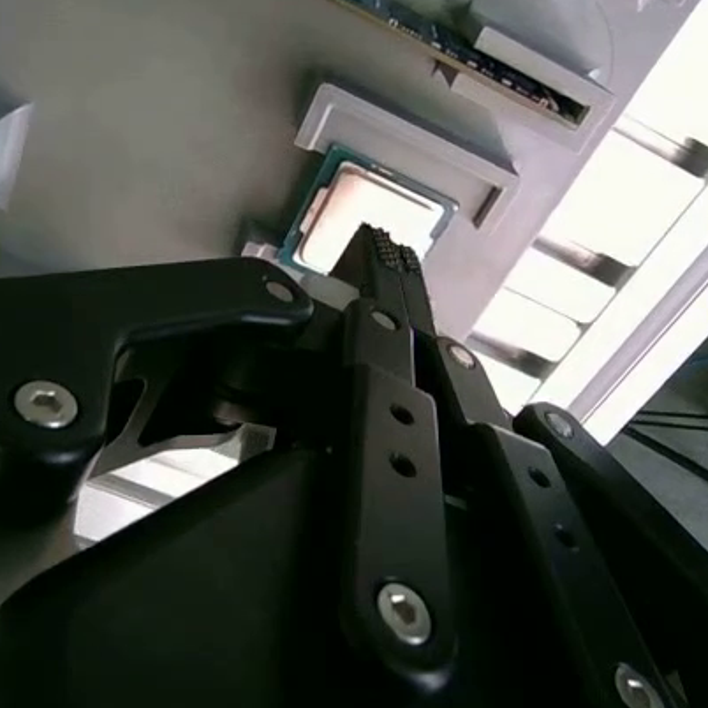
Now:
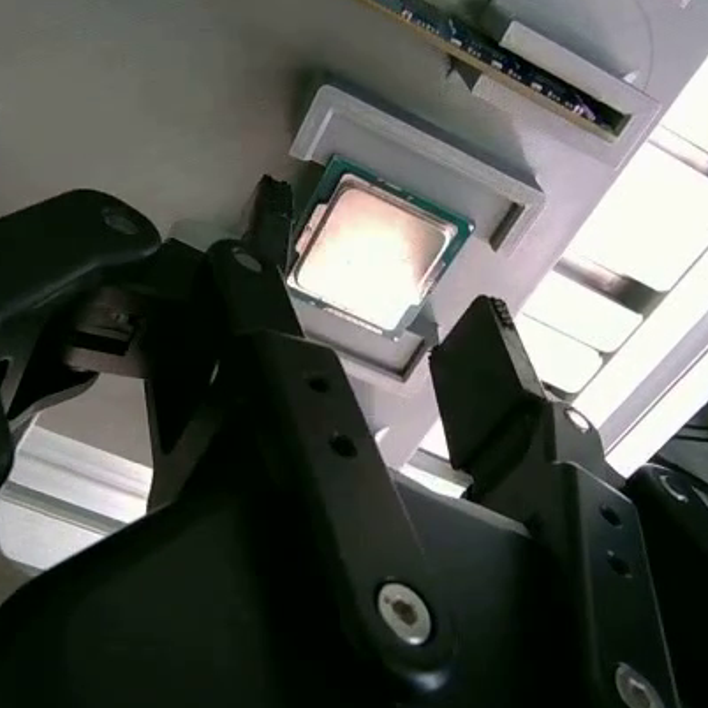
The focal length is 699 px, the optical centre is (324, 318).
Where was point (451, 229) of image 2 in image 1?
[438, 210]
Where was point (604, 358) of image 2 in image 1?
[582, 329]
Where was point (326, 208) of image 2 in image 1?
[327, 192]
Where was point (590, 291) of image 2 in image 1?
[567, 266]
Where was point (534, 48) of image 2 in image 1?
[505, 49]
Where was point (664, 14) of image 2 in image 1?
[622, 19]
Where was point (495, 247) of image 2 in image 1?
[477, 226]
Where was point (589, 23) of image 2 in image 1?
[556, 26]
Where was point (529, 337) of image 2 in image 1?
[509, 308]
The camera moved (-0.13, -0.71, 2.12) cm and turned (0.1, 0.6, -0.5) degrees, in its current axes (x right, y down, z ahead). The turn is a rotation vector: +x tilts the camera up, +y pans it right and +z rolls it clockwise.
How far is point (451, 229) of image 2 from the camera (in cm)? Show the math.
In image 1: (438, 210)
Lens distortion: small
Without the rotation = (438, 210) rotated by (-0.1, -0.6, 0.5) degrees = (431, 212)
Shift in x = 431 - 451 = -20 px
Pixels from centre = 431 - 324 = 107 px
Depth = (focal length * move right - pixels from centre * move ahead) / shift = (699 * (-0.13) - 107 * 2.12) / (-20) = (-90.87 - 226.84) / (-20) = -317.71 / (-20) = 15.9 cm
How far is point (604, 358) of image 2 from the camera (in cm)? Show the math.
In image 1: (582, 329)
Lens distortion: small
Without the rotation = (582, 329) rotated by (-0.1, -0.6, 0.5) degrees = (574, 332)
Shift in x = 574 - 604 = -30 px
Pixels from centre = 574 - 324 = 250 px
Depth = (focal length * move right - pixels from centre * move ahead) / shift = (699 * (-0.13) - 250 * 2.12) / (-30) = (-90.87 - 530) / (-30) = -620.87 / (-30) = 20.7 cm
